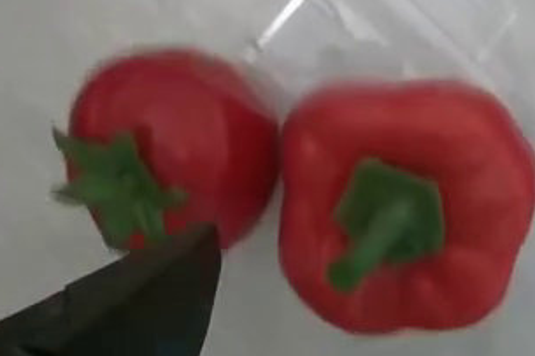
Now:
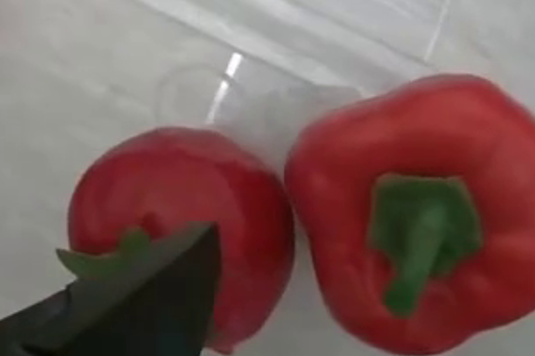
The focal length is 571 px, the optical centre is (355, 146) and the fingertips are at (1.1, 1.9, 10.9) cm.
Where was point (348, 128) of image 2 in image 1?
[351, 105]
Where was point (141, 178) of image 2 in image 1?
[147, 88]
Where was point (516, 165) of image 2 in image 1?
[494, 188]
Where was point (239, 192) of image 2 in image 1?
[233, 129]
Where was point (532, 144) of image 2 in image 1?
[516, 173]
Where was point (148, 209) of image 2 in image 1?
[144, 121]
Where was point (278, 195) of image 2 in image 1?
[271, 142]
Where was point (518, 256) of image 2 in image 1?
[470, 271]
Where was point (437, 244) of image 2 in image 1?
[396, 236]
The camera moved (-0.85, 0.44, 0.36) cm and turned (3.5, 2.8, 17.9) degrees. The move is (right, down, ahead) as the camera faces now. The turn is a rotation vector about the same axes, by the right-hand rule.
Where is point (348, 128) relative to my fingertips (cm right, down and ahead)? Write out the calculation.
In image 1: (351, 105)
Lens distortion: small
Corrected for the turn = (351, 105) rotated by (-3.5, -2.8, -17.9) degrees = (317, 147)
Parallax in x = 317 - 348 = -31 px
Pixels from centre = 317 - 355 = -38 px
Depth = (focal length × move right - pixels from centre × move ahead) / parallax = (571 × (-0.85) - (-38) × 0.36) / (-31) = (-485.35 - (-13.68)) / (-31) = -471.67 / (-31) = 15.2 cm
Right of the camera = (x - centre x) × depth / focal length = (348 - 355) × 15.2 / 571 = -0.2 cm
Down from the camera = (y - centre y) × depth / focal length = (128 - 146) × 15.2 / 571 = -0.5 cm
Offset = (right, down, depth) - fingertips = (-0.2, -0.5, 15.2) - (1.1, 1.9, 10.9) = (-1.3, -2.4, 4.3) cm
Would the fingertips close on that exact spot? no
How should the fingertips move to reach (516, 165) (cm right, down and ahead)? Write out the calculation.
In image 1: (494, 188)
Lens distortion: small
Corrected for the turn = (494, 188) rotated by (-3.5, -2.8, -17.9) degrees = (477, 182)
Parallax in x = 477 - 516 = -39 px
Pixels from centre = 477 - 355 = 122 px
Depth = (focal length × move right - pixels from centre × move ahead) / parallax = (571 × (-0.85) - 122 × 0.36) / (-39) = (-485.35 - 43.92) / (-39) = -529.27 / (-39) = 13.6 cm
Right of the camera = (x - centre x) × depth / focal length = (516 - 355) × 13.6 / 571 = 3.8 cm
Down from the camera = (y - centre y) × depth / focal length = (165 - 146) × 13.6 / 571 = 0.5 cm
Offset = (right, down, depth) - fingertips = (3.8, 0.5, 13.6) - (1.1, 1.9, 10.9) = (2.7, -1.4, 2.7) cm
Would the fingertips close on that exact spot? no
